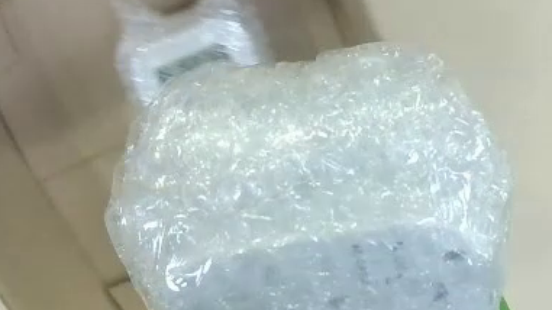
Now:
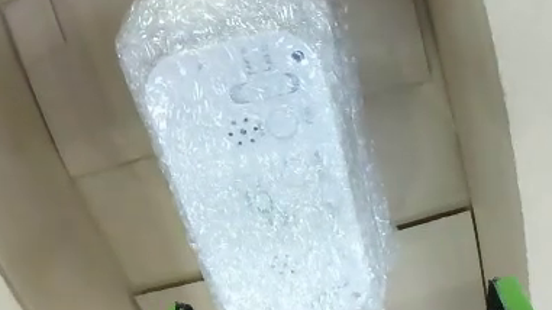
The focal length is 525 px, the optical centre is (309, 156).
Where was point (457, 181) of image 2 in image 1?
hidden
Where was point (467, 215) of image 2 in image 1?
hidden
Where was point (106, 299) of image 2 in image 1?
[78, 289]
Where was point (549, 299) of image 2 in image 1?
hidden
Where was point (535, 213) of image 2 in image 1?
hidden
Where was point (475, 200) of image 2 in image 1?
hidden
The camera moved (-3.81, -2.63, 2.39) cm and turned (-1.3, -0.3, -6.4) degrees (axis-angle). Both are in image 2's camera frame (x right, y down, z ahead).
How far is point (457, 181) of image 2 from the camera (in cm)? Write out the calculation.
Same point in image 1: hidden, so can't triangulate
Depth by eye ≈ 32.2 cm
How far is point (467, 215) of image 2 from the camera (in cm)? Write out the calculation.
Same point in image 1: hidden, so can't triangulate
Depth by eye ≈ 32.7 cm
